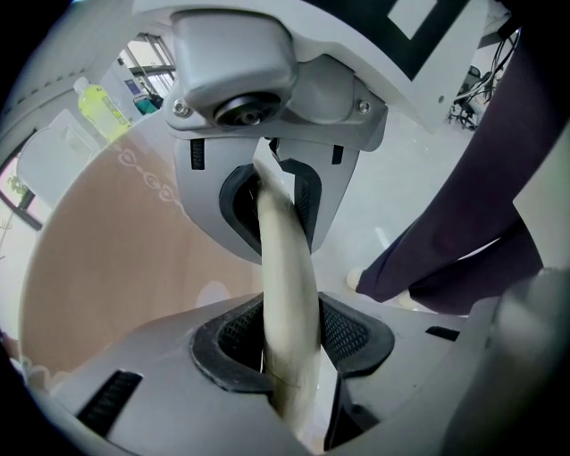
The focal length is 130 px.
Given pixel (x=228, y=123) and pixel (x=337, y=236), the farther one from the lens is pixel (x=337, y=236).
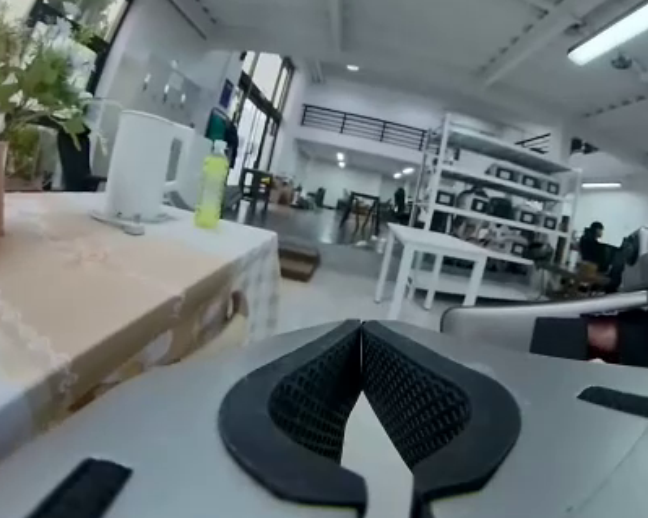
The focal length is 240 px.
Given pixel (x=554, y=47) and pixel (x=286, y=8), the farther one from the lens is pixel (x=286, y=8).
